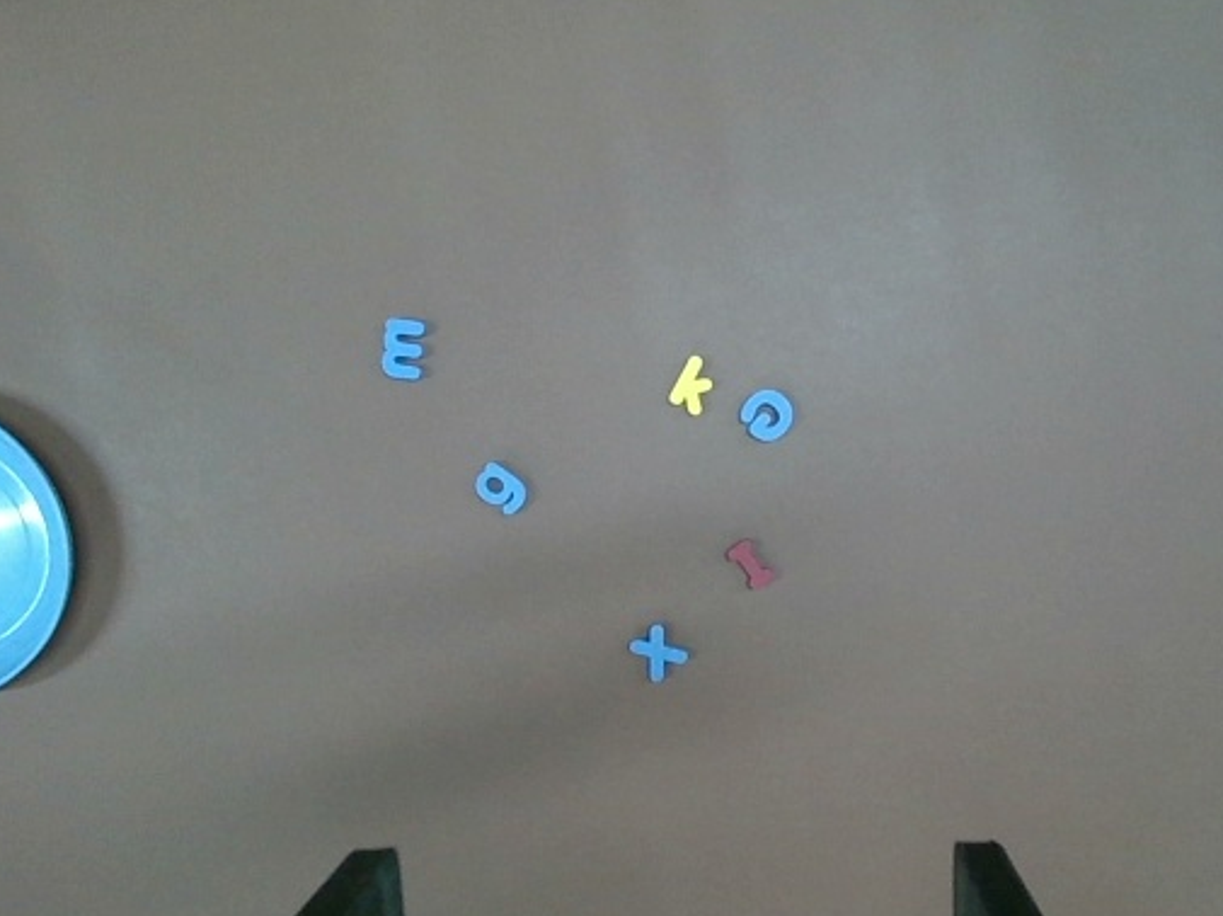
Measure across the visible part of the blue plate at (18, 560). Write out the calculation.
Actual size ~ 14.6 cm
Edge pixels: (16, 442), (16, 674)
Size in pixels = 674 - 442 = 232 px
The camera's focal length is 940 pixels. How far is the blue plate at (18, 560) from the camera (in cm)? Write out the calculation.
Depth = focal length * actual size / size in pixels = 940 * 14.6 / 232 = 59.2 cm
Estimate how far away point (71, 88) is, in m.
0.564
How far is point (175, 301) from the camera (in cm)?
58.1
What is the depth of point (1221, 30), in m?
0.583
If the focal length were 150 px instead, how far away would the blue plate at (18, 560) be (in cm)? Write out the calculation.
Depth = focal length * actual size / size in pixels = 150 * 14.6 / 232 = 9.4 cm
